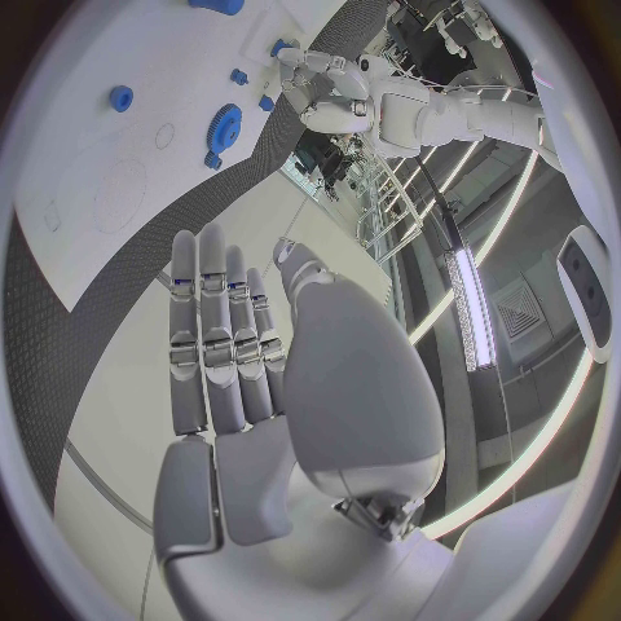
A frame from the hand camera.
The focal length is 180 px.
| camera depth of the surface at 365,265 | 146.2 cm. |
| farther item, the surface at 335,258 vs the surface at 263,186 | The surface at 335,258. |
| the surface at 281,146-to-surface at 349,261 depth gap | 94.0 cm. |
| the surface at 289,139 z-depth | 49.9 cm. |
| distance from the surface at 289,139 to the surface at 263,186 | 75.8 cm. |
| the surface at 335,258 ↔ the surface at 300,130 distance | 94.1 cm. |
